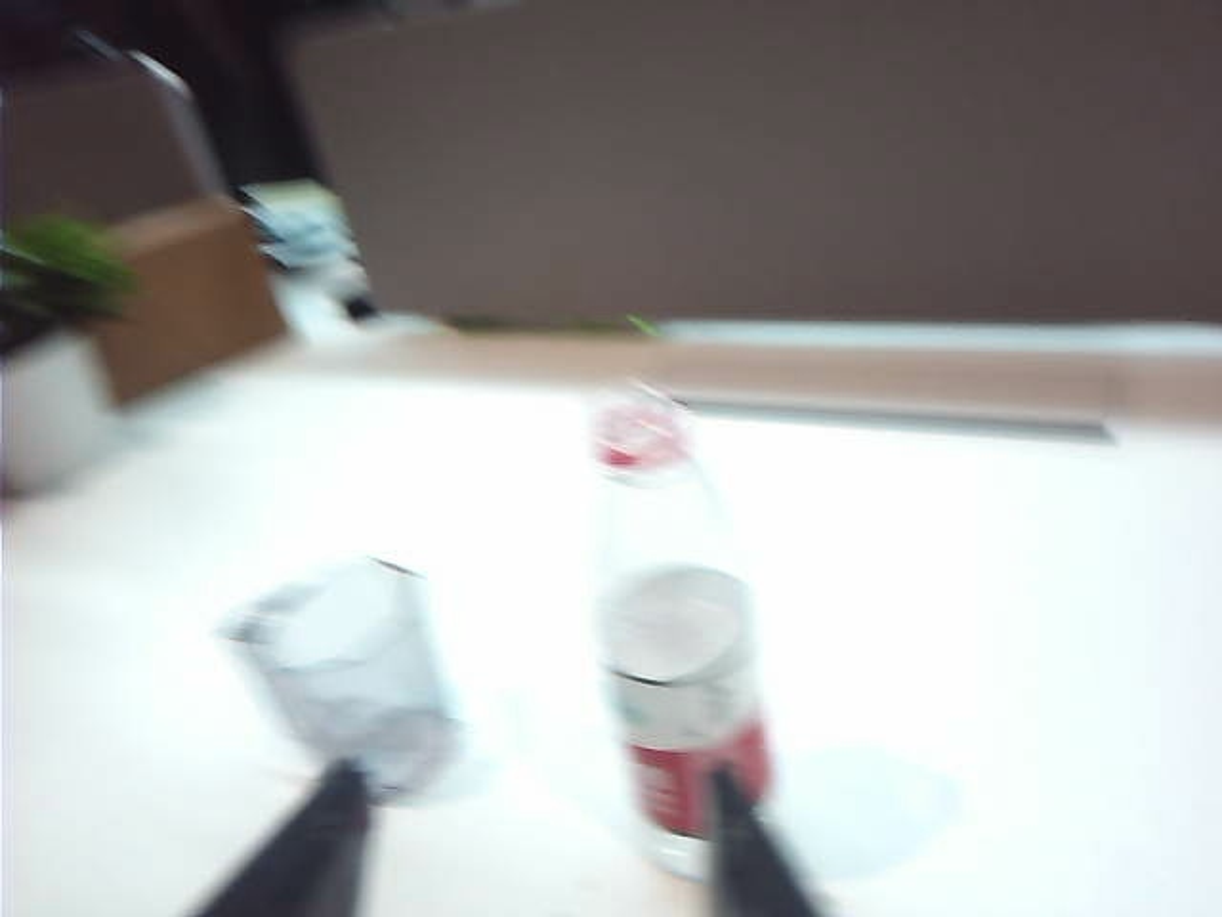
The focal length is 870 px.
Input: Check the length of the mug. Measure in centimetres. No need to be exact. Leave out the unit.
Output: 12
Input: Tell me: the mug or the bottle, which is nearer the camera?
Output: bottle
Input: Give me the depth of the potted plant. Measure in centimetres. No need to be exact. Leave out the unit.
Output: 84
